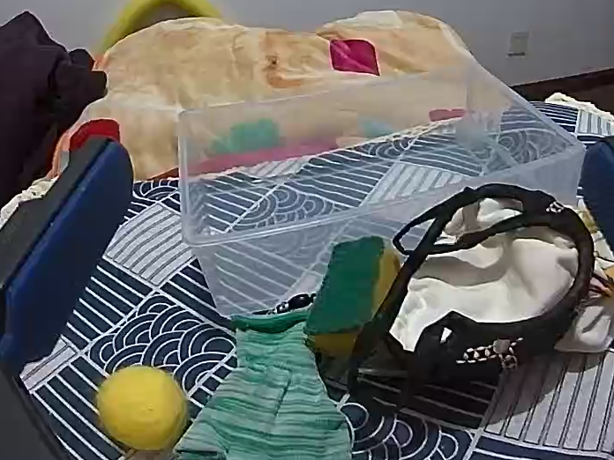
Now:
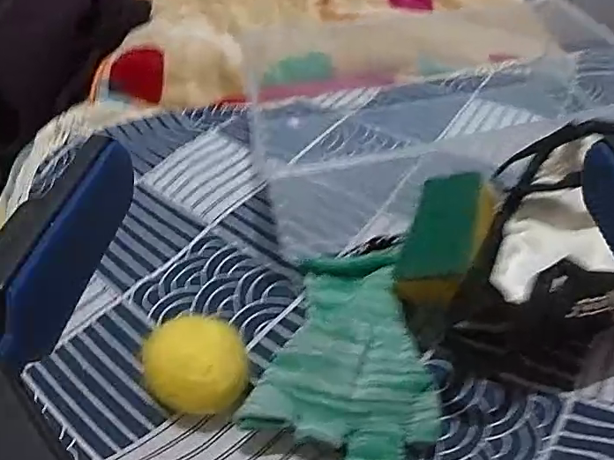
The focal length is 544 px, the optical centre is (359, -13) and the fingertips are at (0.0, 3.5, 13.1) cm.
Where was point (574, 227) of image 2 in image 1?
[472, 283]
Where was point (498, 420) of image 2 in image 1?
[410, 453]
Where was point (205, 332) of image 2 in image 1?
[149, 380]
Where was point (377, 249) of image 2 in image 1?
[298, 307]
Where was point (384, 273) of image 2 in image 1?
[299, 328]
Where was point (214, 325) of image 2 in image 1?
[157, 374]
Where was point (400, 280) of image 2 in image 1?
[310, 334]
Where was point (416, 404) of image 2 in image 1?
[329, 440]
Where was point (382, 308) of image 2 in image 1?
[299, 358]
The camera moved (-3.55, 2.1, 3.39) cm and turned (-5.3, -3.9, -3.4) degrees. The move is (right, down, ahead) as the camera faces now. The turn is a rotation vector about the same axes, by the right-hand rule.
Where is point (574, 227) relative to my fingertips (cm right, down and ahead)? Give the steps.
In image 1: (472, 283)
Lens distortion: too large to triangulate
Estimated depth ≈ 23.6 cm
Right of the camera ≈ 10.7 cm
Down from the camera ≈ 11.9 cm
From the fingertips = (right, down, depth) - fingertips = (10.7, 11.9, 23.6) - (0.0, 3.5, 13.1) = (10.7, 8.4, 10.5) cm
Would closing now pinch that exact spot? no
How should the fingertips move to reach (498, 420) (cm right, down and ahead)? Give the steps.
In image 1: (410, 453)
Lens distortion: too large to triangulate
Estimated depth ≈ 17.5 cm
Right of the camera ≈ 6.1 cm
Down from the camera ≈ 18.9 cm
From the fingertips = (right, down, depth) - fingertips = (6.1, 18.9, 17.5) - (0.0, 3.5, 13.1) = (6.1, 15.4, 4.4) cm
Would closing now pinch that exact spot? no
